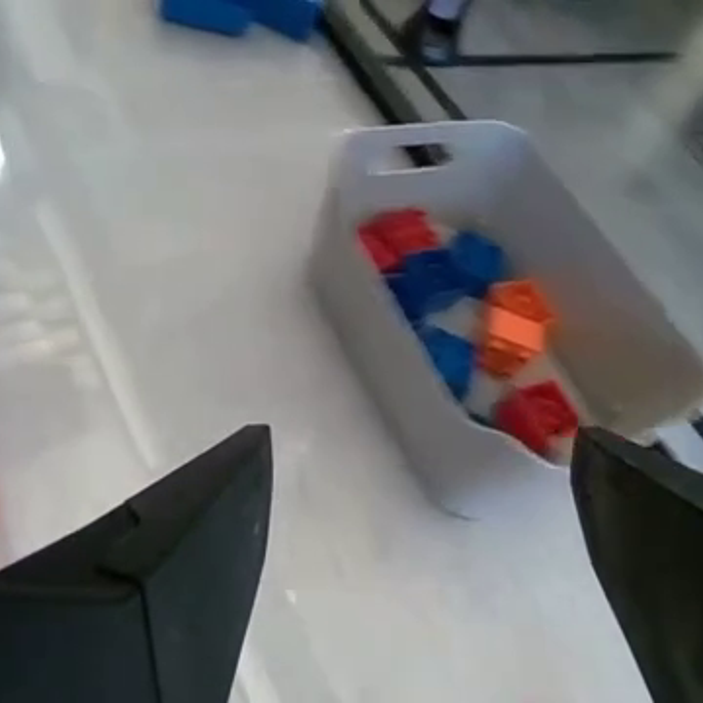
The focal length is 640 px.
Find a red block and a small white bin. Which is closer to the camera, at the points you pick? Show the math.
Red block: pixel (536, 413), depth: about 30.2 cm
Small white bin: pixel (639, 373), depth: about 34.2 cm
Comparison: 30.2 < 34.2
Closer: red block
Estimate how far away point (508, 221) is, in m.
0.394
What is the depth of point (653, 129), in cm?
248.2
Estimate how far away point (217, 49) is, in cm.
45.3
